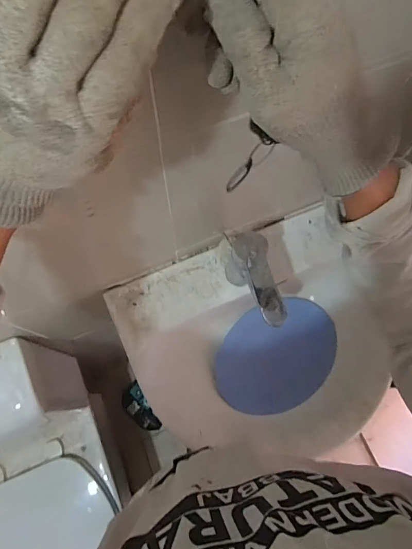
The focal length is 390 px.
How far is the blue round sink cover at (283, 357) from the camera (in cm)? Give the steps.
Endpoints: (214, 357), (335, 357)
True span: about 23.9 cm
Span in the image = 335 - 214 = 121 px
Depth = focal length * true span / span in the image = 390 * 23.9 / 121 = 77.0 cm
